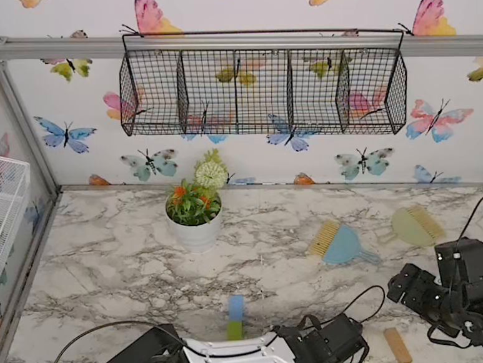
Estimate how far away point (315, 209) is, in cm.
119.0
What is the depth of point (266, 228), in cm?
115.5
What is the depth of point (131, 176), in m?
1.25
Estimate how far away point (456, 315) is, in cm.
61.2
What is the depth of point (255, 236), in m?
1.14
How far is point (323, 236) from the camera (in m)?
1.13
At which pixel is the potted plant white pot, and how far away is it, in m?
(194, 209), 0.976 m
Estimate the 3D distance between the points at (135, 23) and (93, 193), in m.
0.47
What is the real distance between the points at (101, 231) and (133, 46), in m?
0.44
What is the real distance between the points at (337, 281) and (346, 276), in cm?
3.0
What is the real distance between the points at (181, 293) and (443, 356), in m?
0.56
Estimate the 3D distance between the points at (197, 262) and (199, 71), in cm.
41.7
